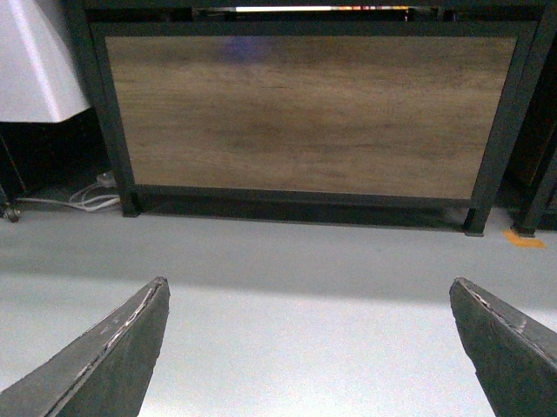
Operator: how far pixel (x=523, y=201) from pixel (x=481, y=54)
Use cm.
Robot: Looks like 48.9 centimetres.
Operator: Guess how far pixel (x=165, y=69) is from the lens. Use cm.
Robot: Close to 86.9 centimetres.
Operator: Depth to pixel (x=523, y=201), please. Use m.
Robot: The camera is 1.025 metres from pixel (x=523, y=201).
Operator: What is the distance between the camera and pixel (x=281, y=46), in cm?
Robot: It's roughly 81.3 centimetres from the lens.
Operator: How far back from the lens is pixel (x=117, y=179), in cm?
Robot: Depth: 106.8 centimetres.
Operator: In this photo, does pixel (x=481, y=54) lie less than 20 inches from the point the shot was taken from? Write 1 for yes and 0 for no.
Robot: 0
